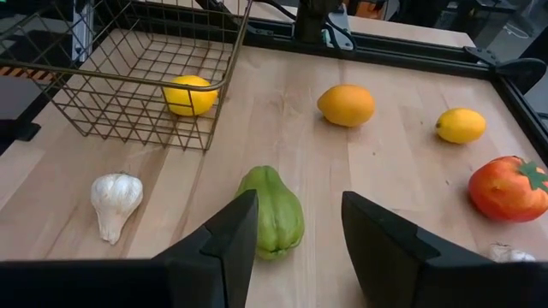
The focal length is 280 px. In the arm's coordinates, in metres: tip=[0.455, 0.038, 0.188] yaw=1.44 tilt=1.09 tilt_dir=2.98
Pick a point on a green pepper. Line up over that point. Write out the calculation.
Green pepper: at (272, 211)
Going straight down, the gripper lands: below the picture
Offset right in the picture ≈ -0.005 m
Offset up in the picture ≈ 0.071 m
Picture right, in the arm's axes = (cos(yaw), sin(yaw)) = (cos(1.44), sin(1.44)) = (0.130, 0.991)
Picture up, in the arm's axes = (-sin(yaw), cos(yaw)) = (-0.991, 0.130)
Move = offset right × picture right + offset up × picture up = -0.005 × (0.130, 0.991) + 0.071 × (-0.991, 0.130) = (-0.071, 0.004) m
New position = tip + move = (0.455, 0.038) + (-0.071, 0.004) = (0.384, 0.042) m
Distance to move = √((-0.071)² + 0.004²) = 0.071 m
Lined up before the move (within 0.02 m)? 0.071 ≥ 0.02, so no
